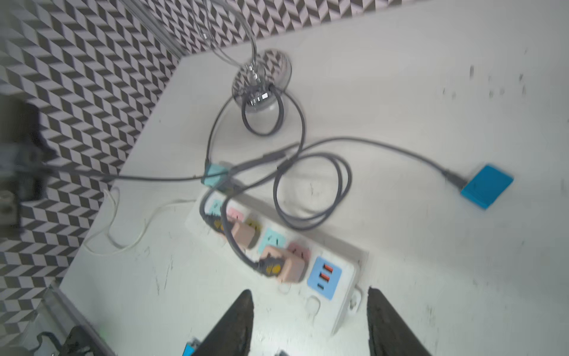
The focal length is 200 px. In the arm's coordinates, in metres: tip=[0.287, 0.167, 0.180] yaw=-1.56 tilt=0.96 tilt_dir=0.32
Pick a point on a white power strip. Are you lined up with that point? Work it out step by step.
White power strip: at (324, 303)
Spot straight below the gripper: (354, 290)
Error right in the image ~ -0.028 m
Error up in the image ~ -0.012 m
Image right, in the arm's axes = (cos(yaw), sin(yaw)) = (cos(-1.56), sin(-1.56)) = (0.011, -1.000)
Image up, in the arm's axes = (-sin(yaw), cos(yaw)) = (1.000, 0.011)
Move = error right * image right + error up * image up = -0.028 * (0.011, -1.000) + (-0.012) * (1.000, 0.011) = (-0.012, 0.028) m
New position = tip + move = (0.287, 0.167) + (-0.012, 0.028) = (0.275, 0.195) m
Length of the move = sqrt((-0.012)**2 + 0.028**2) = 0.030 m
Lined up (within 0.02 m)? 0.030 >= 0.02, so no
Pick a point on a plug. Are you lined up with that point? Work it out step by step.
Plug: at (293, 268)
Spot straight below the gripper: (354, 290)
Error right in the image ~ -0.054 m
Error up in the image ~ 0.020 m
Image right, in the arm's axes = (cos(yaw), sin(yaw)) = (cos(-1.56), sin(-1.56)) = (0.011, -1.000)
Image up, in the arm's axes = (-sin(yaw), cos(yaw)) = (1.000, 0.011)
Move = error right * image right + error up * image up = -0.054 * (0.011, -1.000) + 0.020 * (1.000, 0.011) = (0.019, 0.054) m
New position = tip + move = (0.287, 0.167) + (0.019, 0.054) = (0.306, 0.221) m
Length of the move = sqrt(0.019**2 + 0.054**2) = 0.057 m
Lined up (within 0.02 m)? 0.057 >= 0.02, so no
